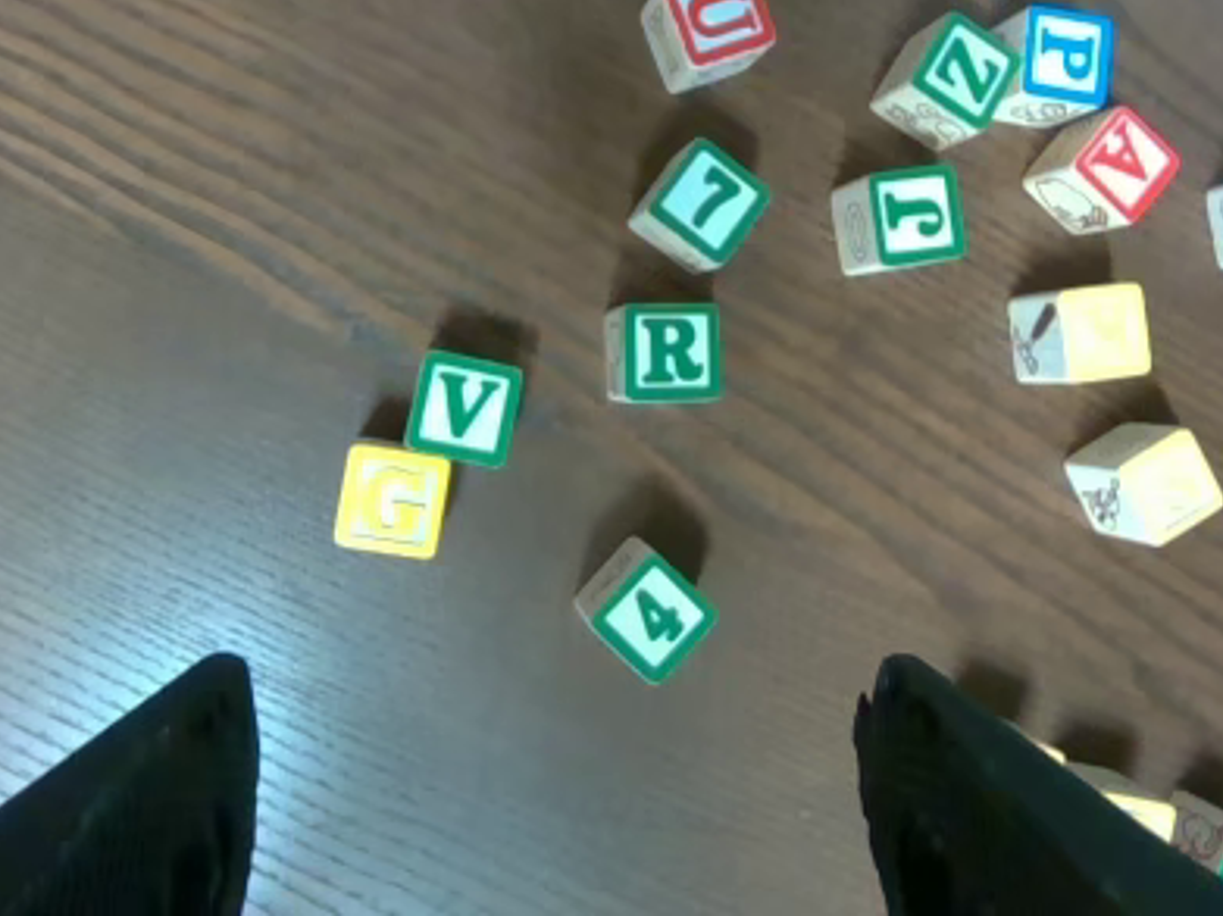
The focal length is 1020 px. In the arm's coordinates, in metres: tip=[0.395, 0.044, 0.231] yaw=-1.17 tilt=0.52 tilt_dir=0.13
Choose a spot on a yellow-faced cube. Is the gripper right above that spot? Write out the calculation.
Yellow-faced cube: at (389, 511)
Where the gripper would land: (439, 498)
Offset right in the picture ≈ -0.015 m
Offset up in the picture ≈ -0.004 m
Picture right, in the arm's axes = (cos(yaw), sin(yaw)) = (cos(-1.17), sin(-1.17)) = (0.390, -0.921)
Picture up, in the arm's axes = (-sin(yaw), cos(yaw)) = (0.921, 0.390)
Move = offset right × picture right + offset up × picture up = -0.015 × (0.390, -0.921) + (-0.004) × (0.921, 0.390) = (-0.010, 0.012) m
Target = tip + move = (0.395, 0.044) + (-0.010, 0.012) = (0.385, 0.056) m
Distance to move = √((-0.010)² + 0.012²) = 0.016 m
Lined up (within 0.02 m)? 0.016 < 0.02, so yes
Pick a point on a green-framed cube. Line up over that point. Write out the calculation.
Green-framed cube: at (470, 389)
Where the gripper would land: (439, 498)
Offset right in the picture ≈ 0.009 m
Offset up in the picture ≈ 0.033 m
Picture right, in the arm's axes = (cos(yaw), sin(yaw)) = (cos(-1.17), sin(-1.17)) = (0.390, -0.921)
Picture up, in the arm's axes = (-sin(yaw), cos(yaw)) = (0.921, 0.390)
Move = offset right × picture right + offset up × picture up = 0.009 × (0.390, -0.921) + 0.033 × (0.921, 0.390) = (0.034, 0.005) m
Target = tip + move = (0.395, 0.044) + (0.034, 0.005) = (0.429, 0.049) m
Distance to move = √(0.034² + 0.005²) = 0.034 m
Lined up already (within 0.02 m)? 0.034 ≥ 0.02, so no
